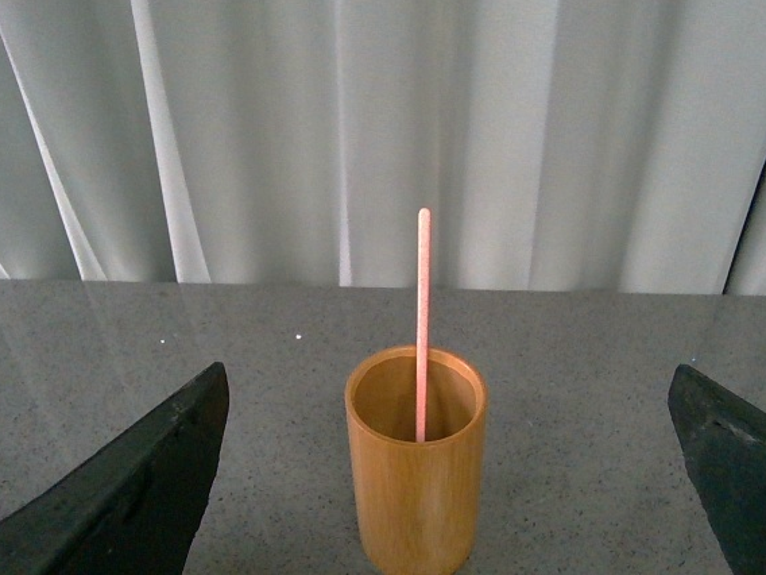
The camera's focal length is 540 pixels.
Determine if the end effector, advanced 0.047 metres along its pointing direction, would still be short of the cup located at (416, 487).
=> Yep
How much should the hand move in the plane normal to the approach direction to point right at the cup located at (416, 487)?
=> Right by 0.003 metres and down by 0.189 metres
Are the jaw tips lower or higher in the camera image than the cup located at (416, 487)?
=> Higher
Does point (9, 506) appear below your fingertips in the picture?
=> Yep
